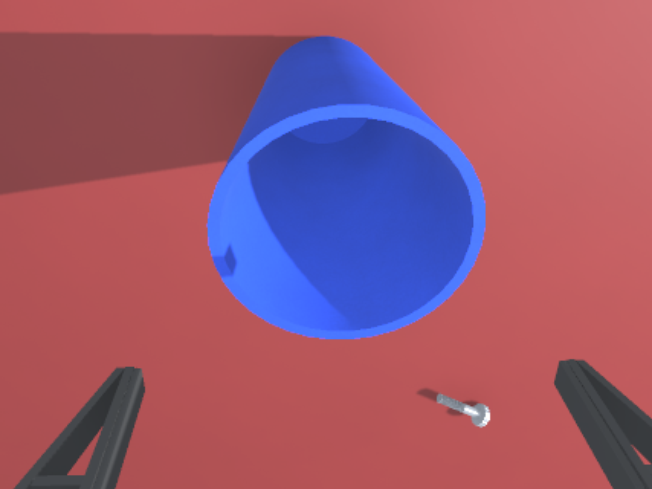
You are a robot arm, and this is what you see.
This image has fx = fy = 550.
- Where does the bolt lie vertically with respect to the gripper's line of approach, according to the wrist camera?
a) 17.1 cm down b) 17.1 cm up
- a) 17.1 cm down
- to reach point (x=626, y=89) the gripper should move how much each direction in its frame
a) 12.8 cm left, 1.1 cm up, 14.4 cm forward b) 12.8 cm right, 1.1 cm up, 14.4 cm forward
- b) 12.8 cm right, 1.1 cm up, 14.4 cm forward
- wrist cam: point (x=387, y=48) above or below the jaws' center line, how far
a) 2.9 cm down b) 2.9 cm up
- b) 2.9 cm up
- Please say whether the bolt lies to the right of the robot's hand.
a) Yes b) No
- a) Yes
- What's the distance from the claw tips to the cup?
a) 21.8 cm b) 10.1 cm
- b) 10.1 cm
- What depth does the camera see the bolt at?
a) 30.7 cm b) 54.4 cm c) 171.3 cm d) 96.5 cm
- a) 30.7 cm
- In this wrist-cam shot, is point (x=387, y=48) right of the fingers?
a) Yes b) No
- a) Yes
